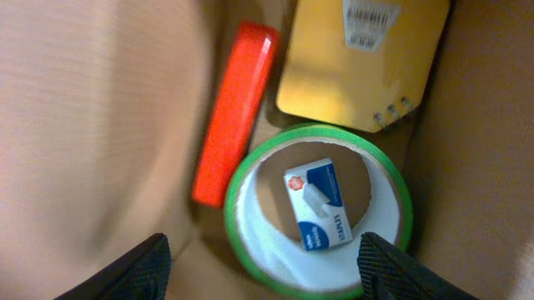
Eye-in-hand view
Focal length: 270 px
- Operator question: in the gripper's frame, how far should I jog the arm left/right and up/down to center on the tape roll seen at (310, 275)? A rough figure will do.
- It's 0.02 metres right and 0.05 metres down in the gripper's frame.
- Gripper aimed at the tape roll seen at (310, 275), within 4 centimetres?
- Nope.
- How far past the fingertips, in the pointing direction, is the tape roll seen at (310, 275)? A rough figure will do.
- 0.03 metres from the fingertips.
